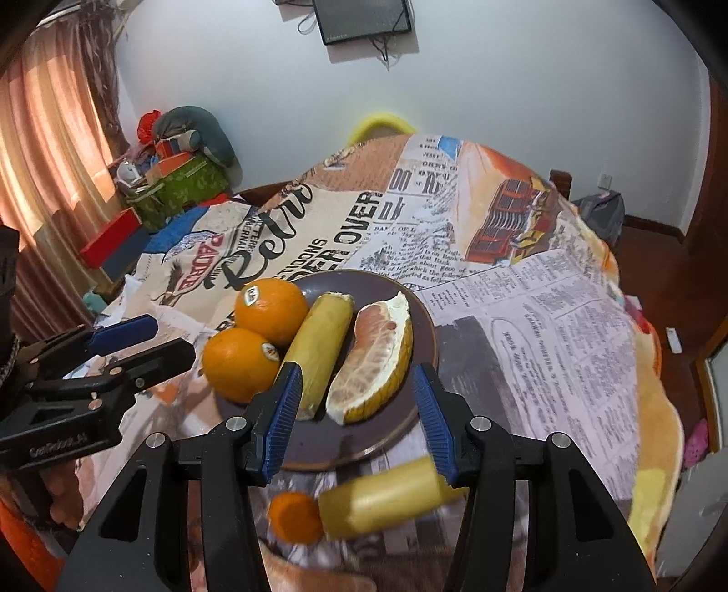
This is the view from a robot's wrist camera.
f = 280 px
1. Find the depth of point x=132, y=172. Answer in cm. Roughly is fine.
121
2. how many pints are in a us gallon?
eight pints
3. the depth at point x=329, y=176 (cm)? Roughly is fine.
49
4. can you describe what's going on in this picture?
a gripper with two blue-tipped fingers is reaching toward a dark plate of fruit, on a cloth covered in newspaper-style print. another gripper shows at the left edge, with a hand just below it. behind them is a room with a pale wall, curtains on the left and a pile of mixed items in the corner.
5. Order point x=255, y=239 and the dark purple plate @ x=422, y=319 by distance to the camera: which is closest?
dark purple plate @ x=422, y=319
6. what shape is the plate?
it's round.
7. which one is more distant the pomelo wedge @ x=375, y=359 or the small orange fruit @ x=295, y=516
pomelo wedge
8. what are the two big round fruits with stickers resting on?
the dark plate
